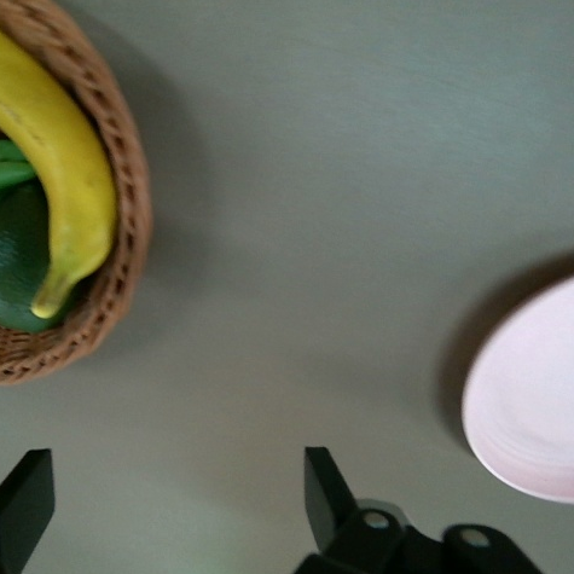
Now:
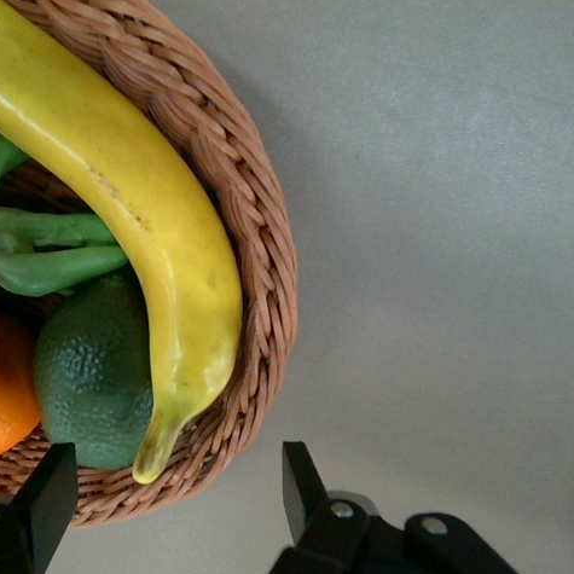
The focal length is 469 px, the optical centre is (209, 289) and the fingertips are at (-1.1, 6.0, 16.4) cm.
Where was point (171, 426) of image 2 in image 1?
[60, 279]
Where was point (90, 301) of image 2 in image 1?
[8, 203]
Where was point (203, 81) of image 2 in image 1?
[68, 36]
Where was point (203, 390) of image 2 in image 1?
[85, 256]
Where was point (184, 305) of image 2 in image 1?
[69, 196]
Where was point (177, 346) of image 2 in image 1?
[64, 225]
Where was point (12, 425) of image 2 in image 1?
out of view
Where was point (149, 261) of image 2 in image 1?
[45, 168]
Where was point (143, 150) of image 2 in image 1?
[37, 88]
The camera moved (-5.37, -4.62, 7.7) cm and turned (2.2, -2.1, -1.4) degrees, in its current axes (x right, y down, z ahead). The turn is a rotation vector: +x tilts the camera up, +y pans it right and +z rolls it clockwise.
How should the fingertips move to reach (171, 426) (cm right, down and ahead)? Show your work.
Match in image 1: (60, 279)
Lens distortion: small
Corrected for the turn = (60, 279) rotated by (-2.2, 2.1, 1.4) degrees = (79, 294)
Parallax in y = 294 - 426 = -132 px
Pixels from centre = 294 - 289 = 5 px
Depth = (focal length * move down - pixels from centre * move ahead) / parallax = (469 * (-4.62) - 5 * 7.7) / (-132) = (-2166.78 - 38.5) / (-132) = -2205.28 / (-132) = 16.7 cm
Right of the camera = (x - centre x) * depth / focal length = (171 - 209) * 16.7 / 469 = -1.4 cm
Down from the camera = (y - centre y) * depth / focal length = (426 - 289) * 16.7 / 469 = 4.9 cm
Offset = (right, down, depth) - fingertips = (-1.4, 4.9, 16.7) - (-1.1, 6.0, 16.4) = (-0.3, -1.1, 0.3) cm
If I closed now, would that point be between the fingertips? maybe
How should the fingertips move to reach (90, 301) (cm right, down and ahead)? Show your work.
Match in image 1: (8, 203)
Lens distortion: small
Corrected for the turn = (8, 203) rotated by (-2.2, 2.1, 1.4) degrees = (31, 218)
Parallax in y = 218 - 301 = -83 px
Pixels from centre = 218 - 289 = -71 px
Depth = (focal length * move down - pixels from centre * move ahead) / parallax = (469 * (-4.62) - (-71) * 7.7) / (-83) = (-2166.78 - (-546.7)) / (-83) = -1620.08 / (-83) = 19.5 cm
Right of the camera = (x - centre x) * depth / focal length = (90 - 209) * 19.5 / 469 = -4.9 cm
Down from the camera = (y - centre y) * depth / focal length = (301 - 289) * 19.5 / 469 = 0.5 cm
Offset = (right, down, depth) - fingertips = (-4.9, 0.5, 19.5) - (-1.1, 6.0, 16.4) = (-3.8, -5.5, 3.1) cm
If I closed now, would that point be between the fingertips? no
